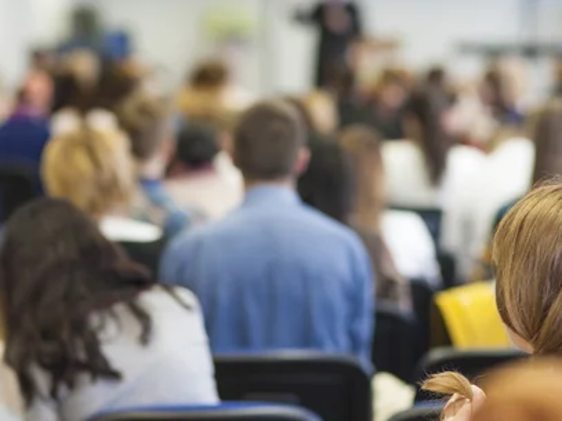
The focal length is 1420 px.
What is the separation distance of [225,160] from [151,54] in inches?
457

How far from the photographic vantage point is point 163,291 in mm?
2811

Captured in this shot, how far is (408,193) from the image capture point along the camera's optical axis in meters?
6.86

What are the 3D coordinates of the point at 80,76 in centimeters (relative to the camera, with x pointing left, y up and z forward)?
(125, 83, 885)

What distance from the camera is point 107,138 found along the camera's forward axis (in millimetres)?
4229

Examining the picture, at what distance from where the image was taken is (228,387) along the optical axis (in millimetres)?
3121

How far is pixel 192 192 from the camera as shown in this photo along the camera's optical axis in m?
5.31

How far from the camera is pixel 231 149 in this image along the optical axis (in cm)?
407

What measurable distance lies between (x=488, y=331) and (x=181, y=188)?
193 centimetres

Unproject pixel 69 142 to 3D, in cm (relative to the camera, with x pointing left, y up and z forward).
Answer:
(64, 20, 428)

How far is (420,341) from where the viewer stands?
4190 mm

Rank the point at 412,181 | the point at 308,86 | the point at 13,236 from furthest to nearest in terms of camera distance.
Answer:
the point at 308,86, the point at 412,181, the point at 13,236

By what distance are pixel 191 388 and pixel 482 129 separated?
574 cm

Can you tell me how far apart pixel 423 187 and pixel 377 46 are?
21.0ft

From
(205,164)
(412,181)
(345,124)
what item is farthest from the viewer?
(345,124)

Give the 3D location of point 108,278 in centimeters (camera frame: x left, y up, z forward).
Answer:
(34, -13, 282)

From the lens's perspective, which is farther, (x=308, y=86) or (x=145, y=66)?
(x=308, y=86)

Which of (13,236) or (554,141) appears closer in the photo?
(13,236)

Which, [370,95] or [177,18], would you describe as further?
[177,18]

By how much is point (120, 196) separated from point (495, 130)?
3.62 metres

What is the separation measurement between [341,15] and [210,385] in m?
11.7

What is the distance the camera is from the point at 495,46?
674 inches

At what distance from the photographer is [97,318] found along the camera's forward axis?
2.76 meters
